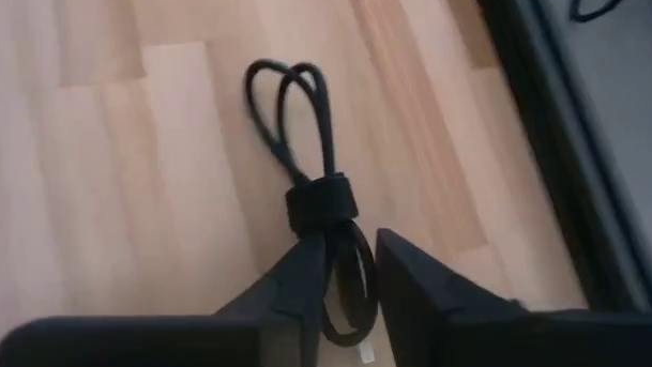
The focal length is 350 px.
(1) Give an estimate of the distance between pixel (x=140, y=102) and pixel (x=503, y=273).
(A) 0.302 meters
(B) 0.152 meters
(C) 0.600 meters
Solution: B
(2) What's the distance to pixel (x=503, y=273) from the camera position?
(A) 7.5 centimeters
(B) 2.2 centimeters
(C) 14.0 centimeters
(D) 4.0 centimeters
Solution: C
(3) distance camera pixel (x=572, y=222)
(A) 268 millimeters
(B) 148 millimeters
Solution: B
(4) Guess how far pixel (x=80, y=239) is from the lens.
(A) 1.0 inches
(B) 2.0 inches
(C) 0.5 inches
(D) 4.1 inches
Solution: D
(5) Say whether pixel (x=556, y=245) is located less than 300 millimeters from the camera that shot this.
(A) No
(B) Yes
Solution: B
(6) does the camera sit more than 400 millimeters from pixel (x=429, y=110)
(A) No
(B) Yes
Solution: A
